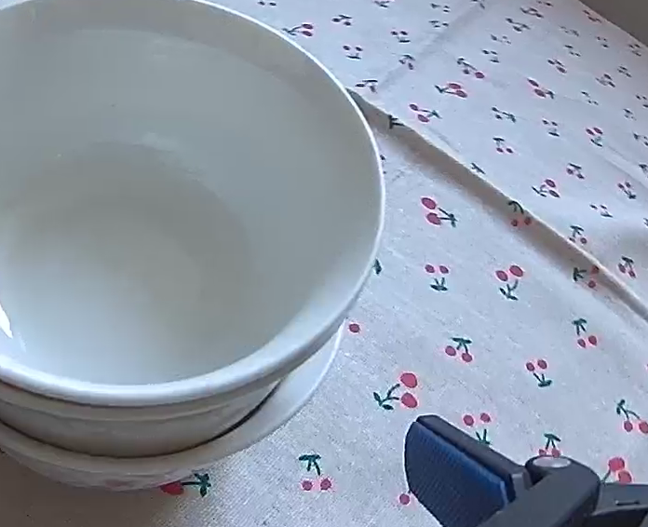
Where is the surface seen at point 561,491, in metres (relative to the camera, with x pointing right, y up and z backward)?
(0.035, -0.032, -0.091)

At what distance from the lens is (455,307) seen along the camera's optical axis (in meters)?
0.254

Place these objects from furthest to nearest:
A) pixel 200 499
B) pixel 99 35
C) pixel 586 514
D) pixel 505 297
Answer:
pixel 505 297
pixel 200 499
pixel 99 35
pixel 586 514

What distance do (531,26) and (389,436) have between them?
0.330 meters

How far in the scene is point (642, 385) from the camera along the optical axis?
10.09 inches

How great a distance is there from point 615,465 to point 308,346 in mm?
165

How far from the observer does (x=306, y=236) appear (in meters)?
0.158

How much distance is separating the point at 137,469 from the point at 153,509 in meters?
0.053

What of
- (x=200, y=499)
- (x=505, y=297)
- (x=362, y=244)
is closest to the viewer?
(x=362, y=244)

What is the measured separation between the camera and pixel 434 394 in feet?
0.745

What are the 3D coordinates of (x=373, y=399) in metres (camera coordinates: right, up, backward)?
(0.017, -0.043, -0.219)

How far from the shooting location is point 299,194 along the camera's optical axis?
162 mm

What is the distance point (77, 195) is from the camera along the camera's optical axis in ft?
0.550

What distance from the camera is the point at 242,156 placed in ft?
0.560

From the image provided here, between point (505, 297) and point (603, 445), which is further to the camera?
point (505, 297)

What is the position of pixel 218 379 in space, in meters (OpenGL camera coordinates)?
(-0.017, -0.019, -0.110)

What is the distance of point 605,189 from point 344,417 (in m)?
0.207

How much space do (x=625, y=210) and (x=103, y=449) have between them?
29.0 cm

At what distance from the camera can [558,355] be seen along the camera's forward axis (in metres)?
0.254

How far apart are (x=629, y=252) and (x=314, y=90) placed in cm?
21.0

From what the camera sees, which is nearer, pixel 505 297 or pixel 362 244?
pixel 362 244

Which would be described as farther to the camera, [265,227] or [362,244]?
[265,227]

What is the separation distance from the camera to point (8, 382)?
10.1 cm
